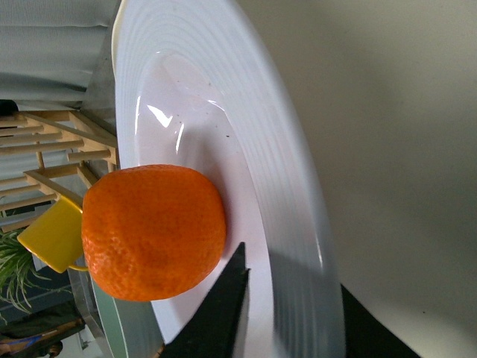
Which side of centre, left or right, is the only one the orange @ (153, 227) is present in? left
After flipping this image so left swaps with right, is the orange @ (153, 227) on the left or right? right
